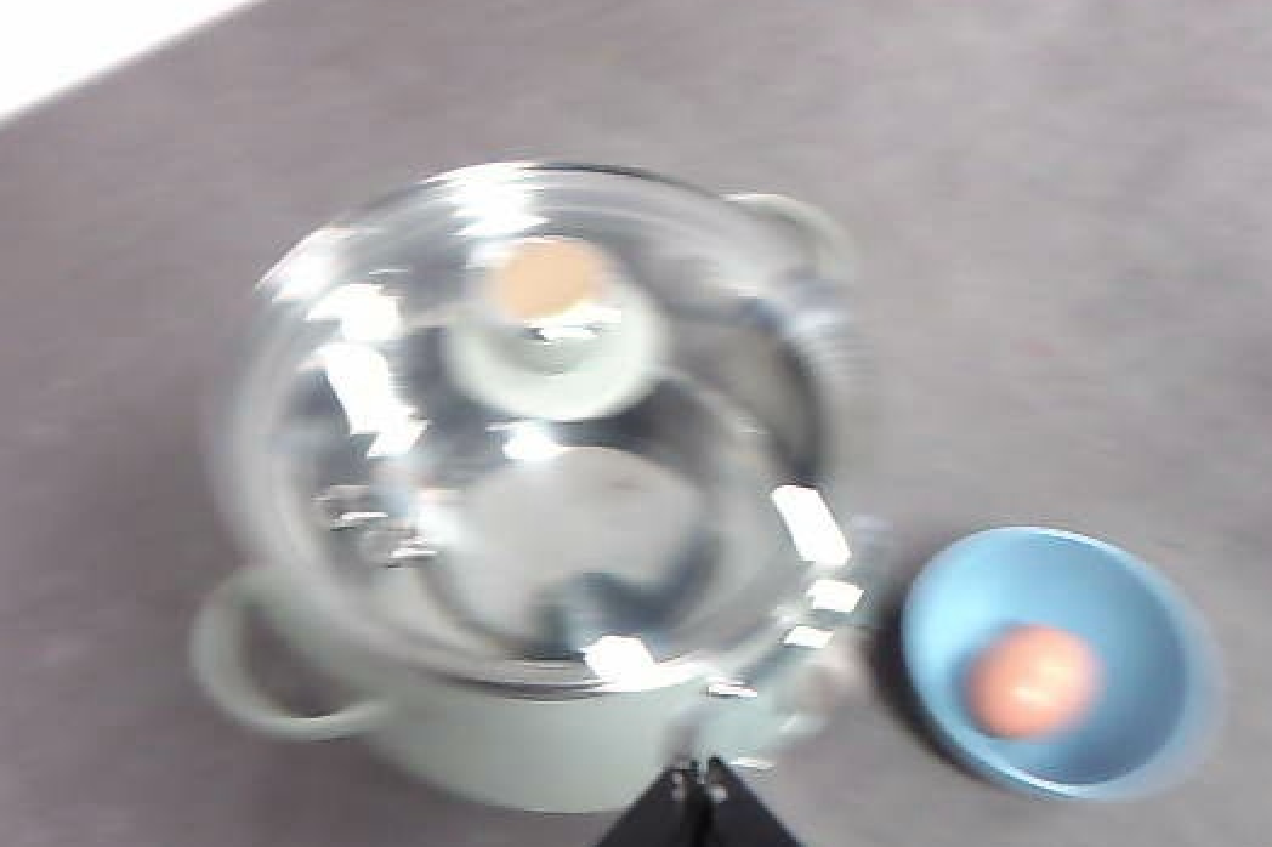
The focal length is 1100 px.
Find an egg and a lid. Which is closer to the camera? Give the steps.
Egg: at (1032, 685), depth ≈ 46.1 cm
Lid: at (530, 418), depth ≈ 38.0 cm
Compare the depths: 38.0 < 46.1
Closer to the camera: lid
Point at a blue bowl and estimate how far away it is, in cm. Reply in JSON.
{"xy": [1011, 576], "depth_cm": 48.9}
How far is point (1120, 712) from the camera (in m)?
0.46
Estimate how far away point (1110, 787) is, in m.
0.42
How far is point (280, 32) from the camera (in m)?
0.71
